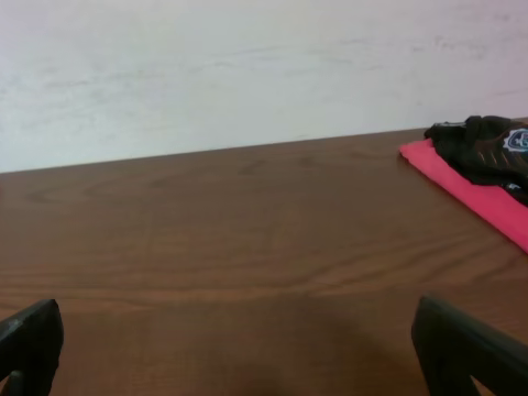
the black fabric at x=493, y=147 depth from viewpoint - 40.6cm
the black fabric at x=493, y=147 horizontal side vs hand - right
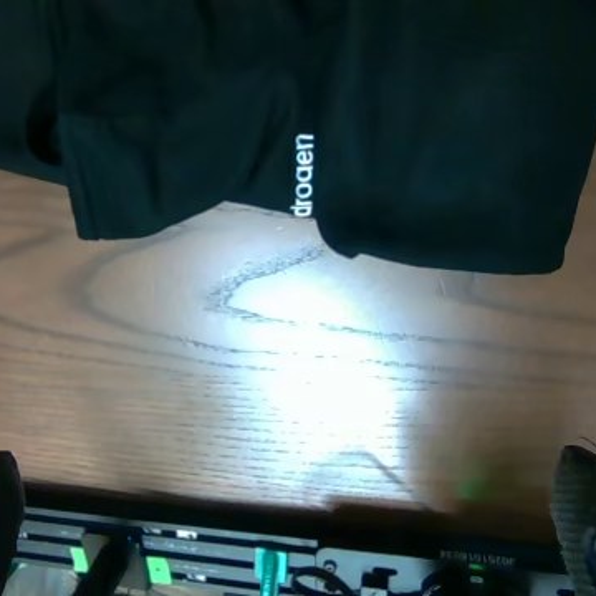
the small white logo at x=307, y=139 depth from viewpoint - 26.1cm
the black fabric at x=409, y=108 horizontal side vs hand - right
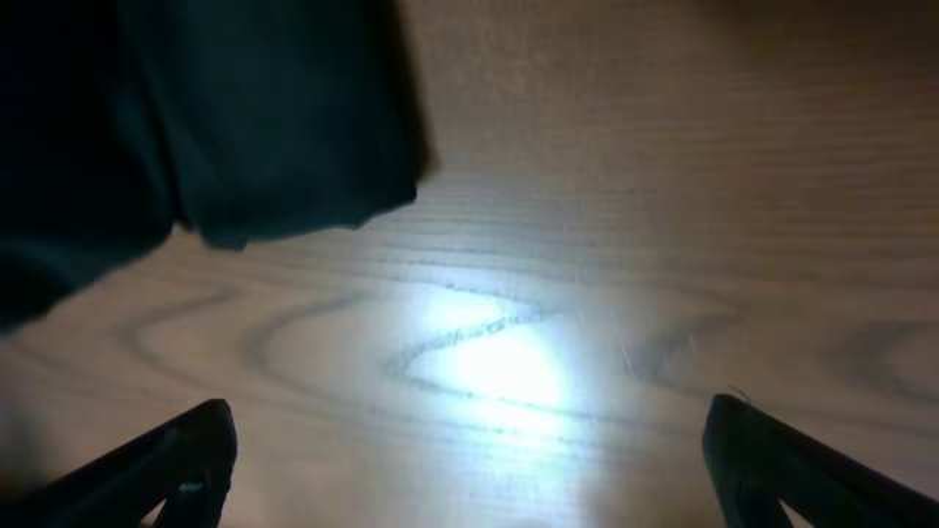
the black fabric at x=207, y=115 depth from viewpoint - 22.8cm
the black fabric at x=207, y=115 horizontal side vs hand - left
